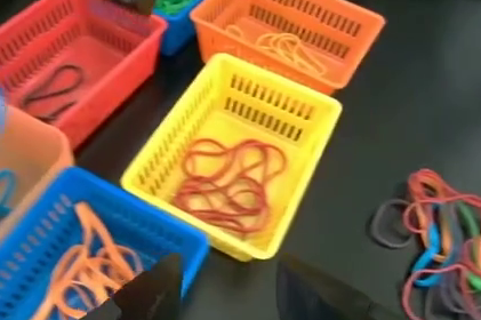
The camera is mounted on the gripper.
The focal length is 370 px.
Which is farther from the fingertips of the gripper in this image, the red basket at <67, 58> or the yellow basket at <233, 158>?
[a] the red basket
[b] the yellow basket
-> [a] the red basket
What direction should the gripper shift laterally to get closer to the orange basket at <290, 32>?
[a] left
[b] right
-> [b] right
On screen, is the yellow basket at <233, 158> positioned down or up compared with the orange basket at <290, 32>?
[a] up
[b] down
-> [b] down
